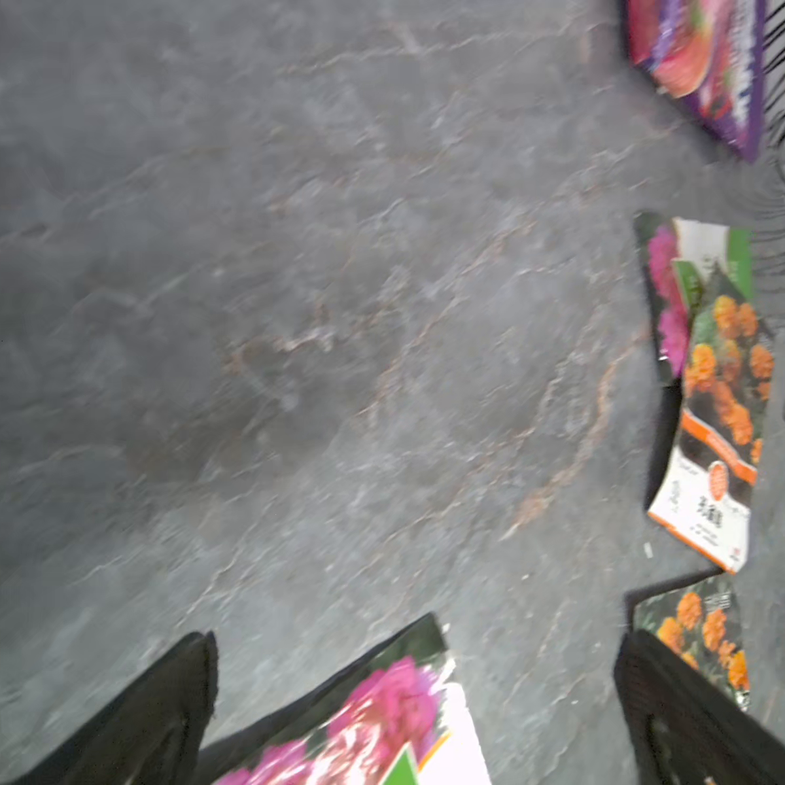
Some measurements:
1. Suppose a caption reads 'the flower-field packet at [382, 726] appears on the right side of the small marigold packet at [700, 505]'. Is the caption correct?
no
2. If both were the same real size, which would look smaller in the photo: the small marigold packet at [700, 505] or the flower-field packet at [382, 726]?
the small marigold packet
3. In a copy of this image mirrored left-to-right, is the small marigold packet at [700, 505] to the left or right of the flower-field packet at [382, 726]?
left
